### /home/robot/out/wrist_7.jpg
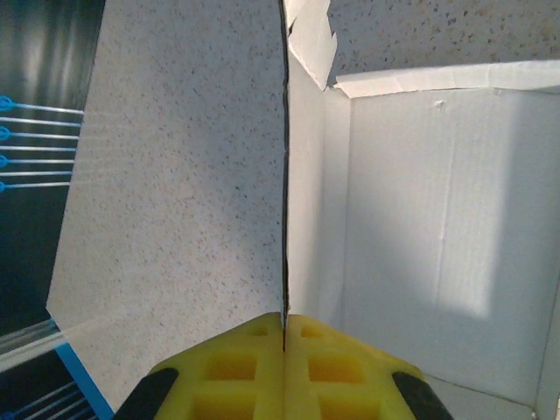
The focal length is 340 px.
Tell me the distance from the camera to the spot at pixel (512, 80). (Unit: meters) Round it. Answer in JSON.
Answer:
{"value_m": 0.18}
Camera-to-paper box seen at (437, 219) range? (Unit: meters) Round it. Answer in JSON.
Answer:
{"value_m": 0.22}
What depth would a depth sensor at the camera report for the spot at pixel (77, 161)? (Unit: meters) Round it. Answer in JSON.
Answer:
{"value_m": 0.47}
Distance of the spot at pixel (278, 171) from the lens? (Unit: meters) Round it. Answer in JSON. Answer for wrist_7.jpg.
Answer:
{"value_m": 0.29}
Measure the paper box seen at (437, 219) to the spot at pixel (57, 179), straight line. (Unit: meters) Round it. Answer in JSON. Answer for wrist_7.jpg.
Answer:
{"value_m": 0.49}
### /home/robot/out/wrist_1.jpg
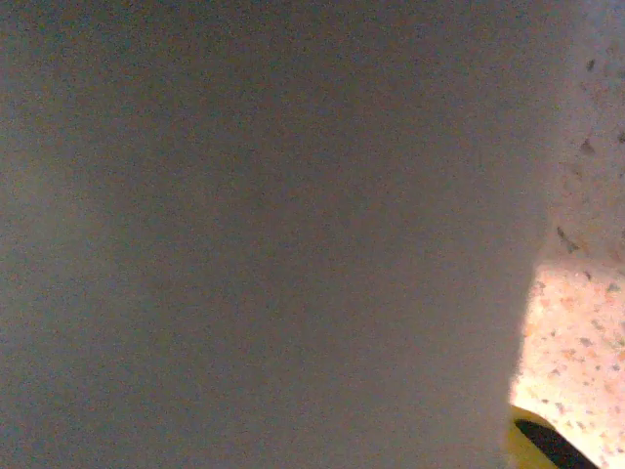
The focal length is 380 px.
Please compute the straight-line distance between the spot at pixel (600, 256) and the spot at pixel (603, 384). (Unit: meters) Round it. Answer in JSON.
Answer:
{"value_m": 0.04}
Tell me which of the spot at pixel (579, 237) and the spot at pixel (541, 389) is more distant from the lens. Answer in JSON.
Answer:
{"value": "spot at pixel (541, 389)"}
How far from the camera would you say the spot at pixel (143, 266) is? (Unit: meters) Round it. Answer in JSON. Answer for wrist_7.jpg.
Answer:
{"value_m": 0.41}
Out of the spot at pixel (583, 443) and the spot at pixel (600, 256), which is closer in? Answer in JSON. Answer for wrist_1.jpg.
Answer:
{"value": "spot at pixel (600, 256)"}
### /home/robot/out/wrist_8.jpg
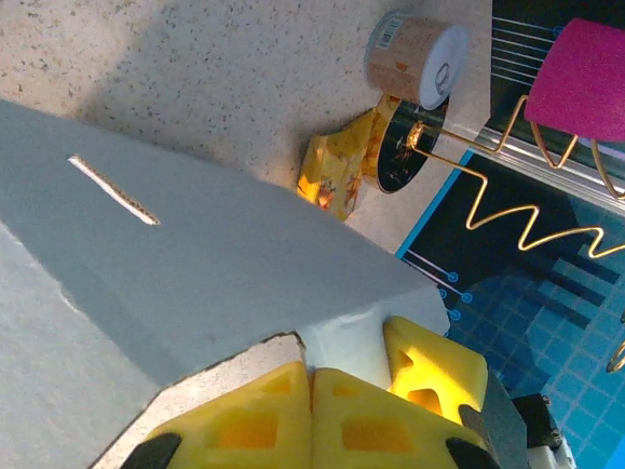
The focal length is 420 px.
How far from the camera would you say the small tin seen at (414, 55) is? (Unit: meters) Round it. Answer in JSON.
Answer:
{"value_m": 0.36}
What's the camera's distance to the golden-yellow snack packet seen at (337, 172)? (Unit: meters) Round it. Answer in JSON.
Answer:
{"value_m": 0.38}
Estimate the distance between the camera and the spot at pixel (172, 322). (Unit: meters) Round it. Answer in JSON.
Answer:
{"value_m": 0.09}
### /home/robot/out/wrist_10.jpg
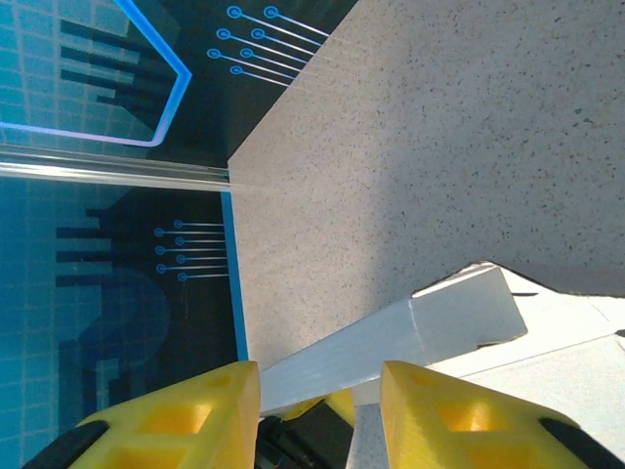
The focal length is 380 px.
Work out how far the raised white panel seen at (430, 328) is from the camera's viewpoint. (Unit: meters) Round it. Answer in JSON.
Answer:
{"value_m": 0.14}
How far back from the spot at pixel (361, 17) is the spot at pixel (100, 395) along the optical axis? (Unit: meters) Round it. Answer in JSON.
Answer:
{"value_m": 0.18}
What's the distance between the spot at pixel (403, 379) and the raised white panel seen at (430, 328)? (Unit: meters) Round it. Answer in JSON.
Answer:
{"value_m": 0.06}
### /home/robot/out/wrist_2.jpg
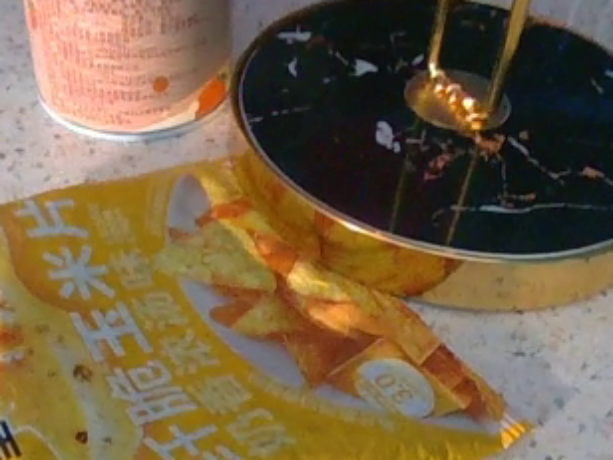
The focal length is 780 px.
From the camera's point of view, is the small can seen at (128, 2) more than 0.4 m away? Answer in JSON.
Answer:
{"value": false}
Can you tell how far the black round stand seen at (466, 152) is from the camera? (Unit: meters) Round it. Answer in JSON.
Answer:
{"value_m": 0.25}
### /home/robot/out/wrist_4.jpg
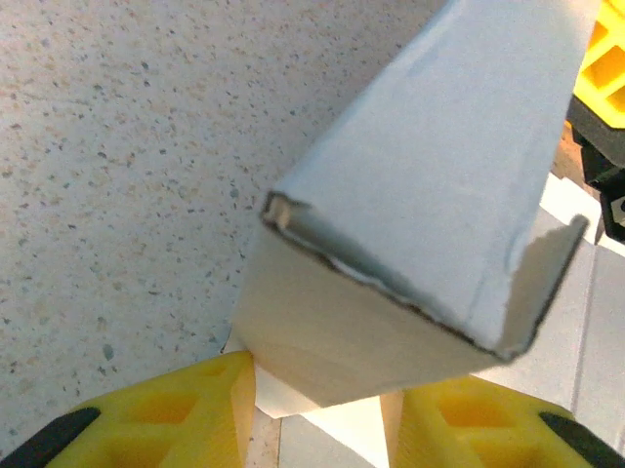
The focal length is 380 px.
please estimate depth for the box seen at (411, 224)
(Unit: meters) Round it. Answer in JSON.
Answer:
{"value_m": 0.04}
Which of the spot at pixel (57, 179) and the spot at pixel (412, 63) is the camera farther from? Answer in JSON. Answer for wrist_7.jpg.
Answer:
{"value": "spot at pixel (57, 179)"}
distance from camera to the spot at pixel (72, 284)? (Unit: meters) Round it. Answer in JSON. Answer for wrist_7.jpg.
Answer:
{"value_m": 0.53}
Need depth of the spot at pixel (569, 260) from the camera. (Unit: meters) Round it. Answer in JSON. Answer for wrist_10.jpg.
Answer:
{"value_m": 0.26}
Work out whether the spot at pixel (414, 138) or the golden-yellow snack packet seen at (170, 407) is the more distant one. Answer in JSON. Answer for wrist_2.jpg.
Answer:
{"value": "spot at pixel (414, 138)"}
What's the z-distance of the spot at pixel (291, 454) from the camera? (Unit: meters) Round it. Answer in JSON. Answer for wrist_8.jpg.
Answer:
{"value_m": 0.06}
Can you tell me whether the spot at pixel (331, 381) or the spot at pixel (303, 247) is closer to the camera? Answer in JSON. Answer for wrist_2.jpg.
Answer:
{"value": "spot at pixel (331, 381)"}
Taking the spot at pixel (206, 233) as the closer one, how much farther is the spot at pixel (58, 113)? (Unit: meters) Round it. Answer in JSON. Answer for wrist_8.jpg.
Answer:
{"value_m": 0.07}
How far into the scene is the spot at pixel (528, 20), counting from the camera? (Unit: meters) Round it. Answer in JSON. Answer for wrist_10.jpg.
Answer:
{"value_m": 0.28}
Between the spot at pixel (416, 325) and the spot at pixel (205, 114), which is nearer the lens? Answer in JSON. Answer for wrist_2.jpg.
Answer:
{"value": "spot at pixel (416, 325)"}
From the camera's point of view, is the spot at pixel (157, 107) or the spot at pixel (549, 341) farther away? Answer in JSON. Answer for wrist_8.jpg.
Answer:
{"value": "spot at pixel (549, 341)"}
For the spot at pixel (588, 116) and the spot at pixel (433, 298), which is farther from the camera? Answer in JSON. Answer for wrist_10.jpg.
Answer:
{"value": "spot at pixel (588, 116)"}
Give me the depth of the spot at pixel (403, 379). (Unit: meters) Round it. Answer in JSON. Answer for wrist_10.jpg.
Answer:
{"value_m": 0.08}
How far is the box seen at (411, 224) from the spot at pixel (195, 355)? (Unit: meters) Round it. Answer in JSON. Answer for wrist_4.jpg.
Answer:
{"value_m": 0.13}
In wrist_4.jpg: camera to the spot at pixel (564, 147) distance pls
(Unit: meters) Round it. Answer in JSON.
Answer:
{"value_m": 0.28}
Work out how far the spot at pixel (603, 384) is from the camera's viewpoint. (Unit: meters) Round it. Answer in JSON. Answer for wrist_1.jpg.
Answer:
{"value_m": 0.09}
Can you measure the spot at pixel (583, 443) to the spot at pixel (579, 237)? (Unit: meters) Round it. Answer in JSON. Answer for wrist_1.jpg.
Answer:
{"value_m": 0.06}
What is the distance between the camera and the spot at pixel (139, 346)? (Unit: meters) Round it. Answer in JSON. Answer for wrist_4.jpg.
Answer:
{"value_m": 0.14}
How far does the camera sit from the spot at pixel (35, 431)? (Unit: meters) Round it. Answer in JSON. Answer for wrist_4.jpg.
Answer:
{"value_m": 0.13}
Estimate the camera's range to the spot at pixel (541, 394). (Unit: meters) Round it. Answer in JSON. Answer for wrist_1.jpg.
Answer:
{"value_m": 0.11}
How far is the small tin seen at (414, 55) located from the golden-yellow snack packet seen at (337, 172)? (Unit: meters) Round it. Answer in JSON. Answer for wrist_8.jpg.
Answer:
{"value_m": 0.12}
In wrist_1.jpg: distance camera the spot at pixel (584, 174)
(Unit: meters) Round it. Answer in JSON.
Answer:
{"value_m": 0.08}
